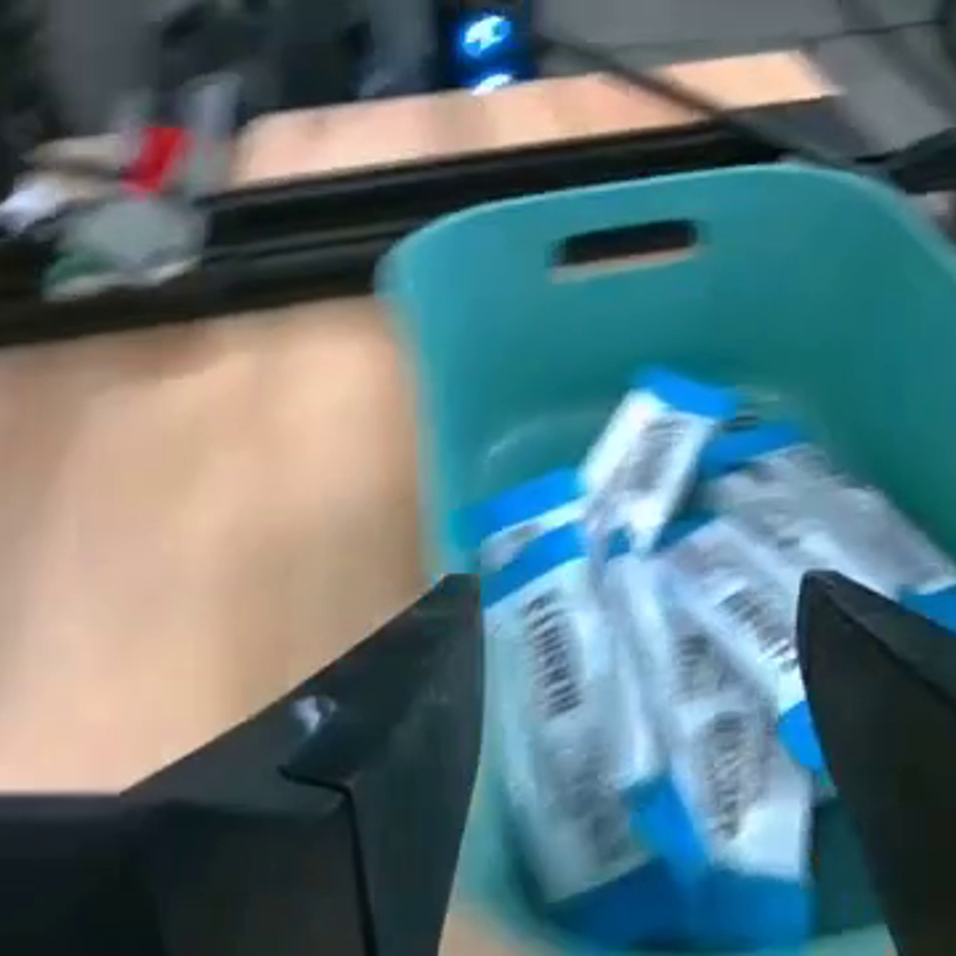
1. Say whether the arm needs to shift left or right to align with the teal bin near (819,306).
right
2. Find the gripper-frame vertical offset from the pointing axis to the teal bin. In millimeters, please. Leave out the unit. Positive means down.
-9
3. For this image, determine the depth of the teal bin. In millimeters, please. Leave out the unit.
274
